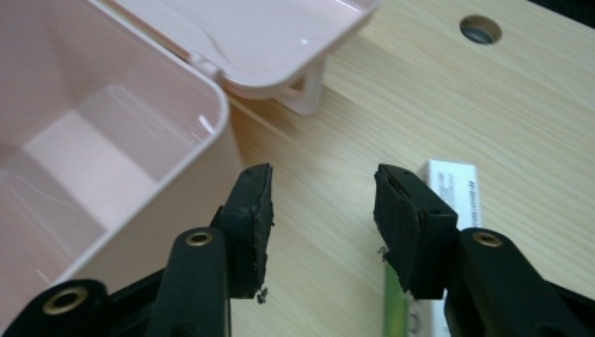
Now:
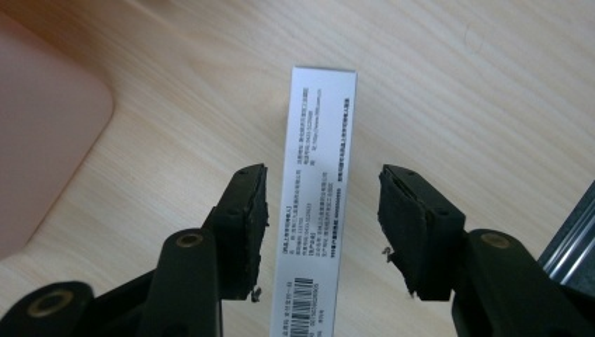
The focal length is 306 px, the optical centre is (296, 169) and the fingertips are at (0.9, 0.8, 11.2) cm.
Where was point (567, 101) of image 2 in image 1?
out of view
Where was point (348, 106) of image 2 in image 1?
[473, 185]
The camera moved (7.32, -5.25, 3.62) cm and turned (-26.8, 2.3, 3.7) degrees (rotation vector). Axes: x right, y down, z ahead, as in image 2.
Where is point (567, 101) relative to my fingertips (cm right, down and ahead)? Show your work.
Same point in image 1: out of view, so can't triangulate
Depth ≈ 22.9 cm
Right of the camera ≈ 20.6 cm
Down from the camera ≈ -5.1 cm
Offset = (right, down, depth) − fingertips = (20.6, -5.1, 22.9) − (0.9, 0.8, 11.2) = (19.7, -5.9, 11.7) cm
If I closed now, would that point be between the fingertips? no
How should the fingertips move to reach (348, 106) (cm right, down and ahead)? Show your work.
Same point in image 1: (473, 185)
Lens distortion: small
With the camera's turn undone = (473, 185) rotated by (26.8, -2.3, -3.7) degrees = (469, 23)
Parallax in x = 469 − 348 = 121 px
Pixels from centre = 469 − 296 = 173 px
Depth = (focal length × move right − pixels from centre × move ahead) ÷ parallax = (306 × 7.32 − 173 × 3.62) ÷ 121 = (2239.92 − 626.26) ÷ 121 = 1613.66 ÷ 121 = 13.3 cm
Right of the camera = (x − centre x) × depth ÷ focal length = (348 − 296) × 13.3 ÷ 306 = 2.3 cm
Down from the camera = (y − centre y) × depth ÷ focal length = (106 − 169) × 13.3 ÷ 306 = -2.7 cm
Offset = (right, down, depth) − fingertips = (2.3, -2.7, 13.3) − (0.9, 0.8, 11.2) = (1.4, -3.5, 2.1) cm
If I closed now, would that point be between the fingertips? no
